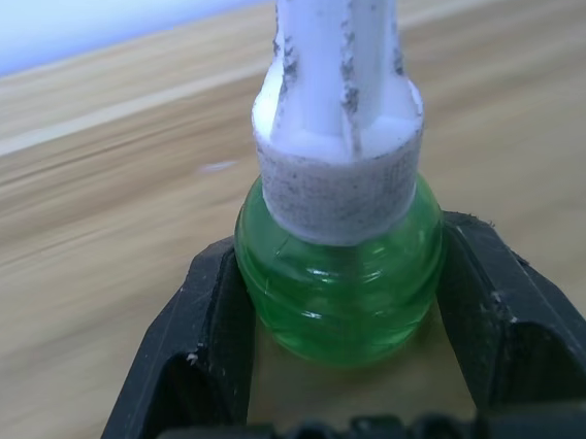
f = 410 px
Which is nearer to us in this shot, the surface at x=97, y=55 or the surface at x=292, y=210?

the surface at x=292, y=210

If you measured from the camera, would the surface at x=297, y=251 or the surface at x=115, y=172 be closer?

the surface at x=297, y=251

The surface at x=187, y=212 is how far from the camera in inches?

4.8 inches

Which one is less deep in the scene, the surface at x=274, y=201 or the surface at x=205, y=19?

the surface at x=274, y=201

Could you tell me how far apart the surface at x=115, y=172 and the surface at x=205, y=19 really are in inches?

4.0 inches

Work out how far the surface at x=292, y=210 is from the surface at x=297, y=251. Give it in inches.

0.4 inches

